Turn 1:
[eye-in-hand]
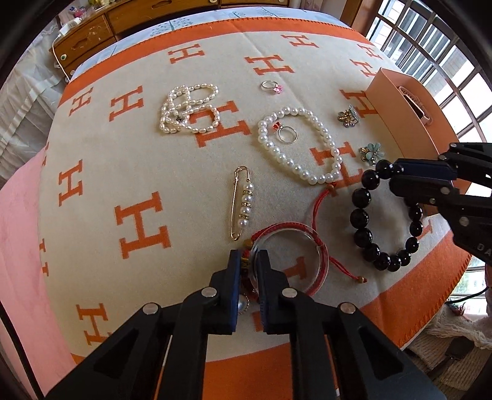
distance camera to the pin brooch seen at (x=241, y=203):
136mm
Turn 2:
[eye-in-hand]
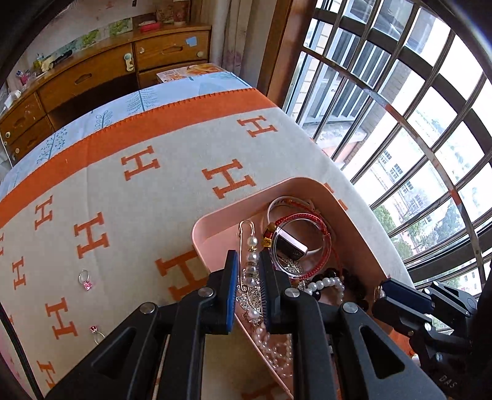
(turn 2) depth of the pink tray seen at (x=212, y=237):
174mm
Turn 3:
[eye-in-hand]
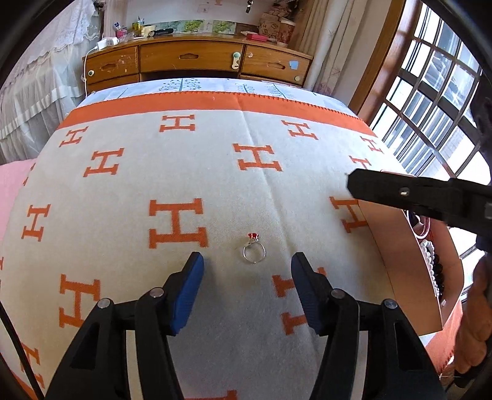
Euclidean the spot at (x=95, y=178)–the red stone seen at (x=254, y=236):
169mm
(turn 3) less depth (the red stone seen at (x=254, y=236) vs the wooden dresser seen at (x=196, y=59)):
The red stone
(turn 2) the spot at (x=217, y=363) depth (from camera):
123mm
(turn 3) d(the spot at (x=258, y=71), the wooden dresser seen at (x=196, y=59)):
302mm
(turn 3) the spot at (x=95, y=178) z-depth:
148mm
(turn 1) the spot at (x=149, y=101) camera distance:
160mm
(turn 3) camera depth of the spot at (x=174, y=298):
74mm
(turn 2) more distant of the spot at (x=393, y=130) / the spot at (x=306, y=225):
The spot at (x=393, y=130)
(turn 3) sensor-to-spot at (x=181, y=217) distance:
144mm
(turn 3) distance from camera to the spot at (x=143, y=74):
658mm
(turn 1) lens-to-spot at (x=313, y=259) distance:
130mm
